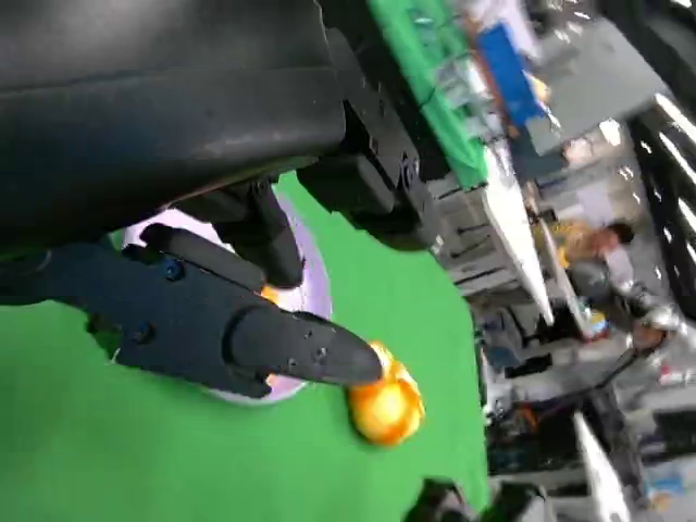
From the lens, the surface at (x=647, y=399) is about 266 cm away.
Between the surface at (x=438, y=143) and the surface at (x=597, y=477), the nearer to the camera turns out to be the surface at (x=438, y=143).
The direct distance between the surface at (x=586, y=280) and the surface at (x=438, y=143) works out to 197 cm.
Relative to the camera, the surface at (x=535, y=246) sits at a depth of 260 cm.
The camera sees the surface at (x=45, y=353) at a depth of 22 cm.
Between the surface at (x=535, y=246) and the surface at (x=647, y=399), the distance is 122 cm.
